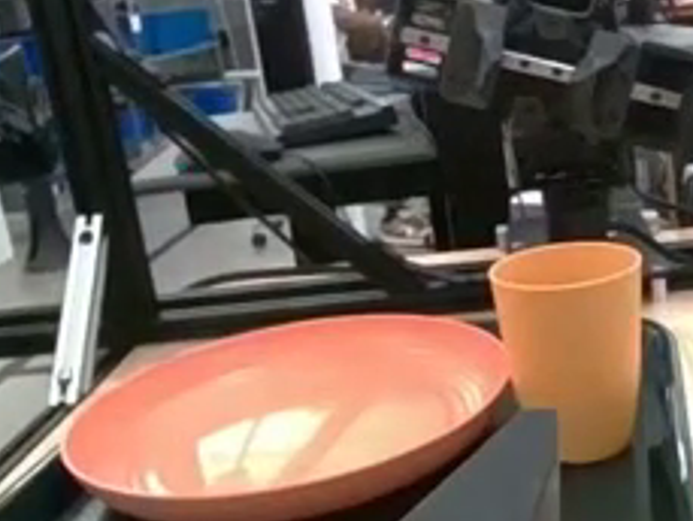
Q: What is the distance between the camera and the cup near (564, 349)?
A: I'd say 48 centimeters.
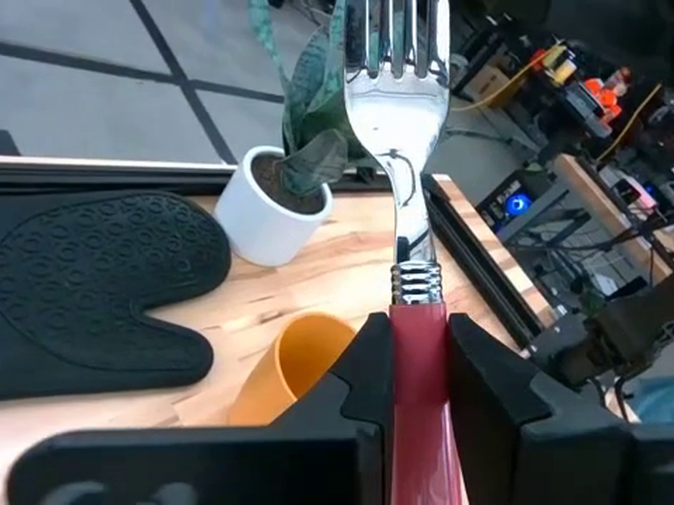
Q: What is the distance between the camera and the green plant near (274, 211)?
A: I'd say 41 centimeters.
